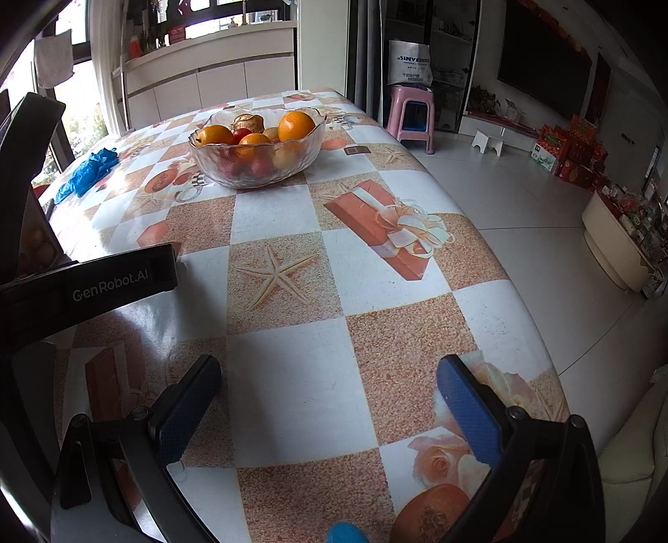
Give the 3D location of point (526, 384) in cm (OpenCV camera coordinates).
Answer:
(10.5, 5.2, 9.8)

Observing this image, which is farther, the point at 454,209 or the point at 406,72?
the point at 406,72

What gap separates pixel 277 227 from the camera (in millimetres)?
173

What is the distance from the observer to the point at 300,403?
0.344 feet

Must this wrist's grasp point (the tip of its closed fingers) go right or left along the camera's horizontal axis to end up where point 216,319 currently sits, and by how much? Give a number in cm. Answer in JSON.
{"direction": "left", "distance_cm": 6.1}

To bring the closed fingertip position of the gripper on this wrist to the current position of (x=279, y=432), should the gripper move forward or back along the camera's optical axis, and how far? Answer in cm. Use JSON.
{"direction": "back", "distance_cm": 3.3}

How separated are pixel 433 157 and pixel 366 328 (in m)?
1.807

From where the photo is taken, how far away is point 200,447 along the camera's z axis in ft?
0.291

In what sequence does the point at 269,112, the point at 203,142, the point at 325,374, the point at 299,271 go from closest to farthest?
the point at 325,374, the point at 299,271, the point at 203,142, the point at 269,112

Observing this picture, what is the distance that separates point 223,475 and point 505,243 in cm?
135.6

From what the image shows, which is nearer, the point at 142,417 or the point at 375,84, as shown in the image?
the point at 142,417

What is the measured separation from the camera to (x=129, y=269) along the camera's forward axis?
0.276 ft

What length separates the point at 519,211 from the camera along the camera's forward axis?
122.0 centimetres

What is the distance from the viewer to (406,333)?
0.406 ft

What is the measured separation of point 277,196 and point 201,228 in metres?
0.066

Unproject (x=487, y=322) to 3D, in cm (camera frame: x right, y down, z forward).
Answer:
(8.9, 2.1, 12.3)

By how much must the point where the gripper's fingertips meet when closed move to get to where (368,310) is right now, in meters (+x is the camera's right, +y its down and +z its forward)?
(0.020, -0.023, 0.003)

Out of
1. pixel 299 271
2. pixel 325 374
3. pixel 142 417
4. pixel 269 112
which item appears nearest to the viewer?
pixel 142 417

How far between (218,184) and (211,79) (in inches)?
57.63

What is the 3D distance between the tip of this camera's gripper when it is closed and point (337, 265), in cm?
5.4

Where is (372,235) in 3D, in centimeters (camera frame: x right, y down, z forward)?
(3.0, -3.3, 16.7)

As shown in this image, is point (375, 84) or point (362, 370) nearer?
point (362, 370)

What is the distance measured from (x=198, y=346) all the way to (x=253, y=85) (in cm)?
159.6

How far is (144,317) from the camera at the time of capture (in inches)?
4.98

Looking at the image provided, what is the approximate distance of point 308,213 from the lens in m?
0.182

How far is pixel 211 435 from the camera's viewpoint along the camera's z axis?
0.305ft

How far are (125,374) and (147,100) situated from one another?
1736 mm
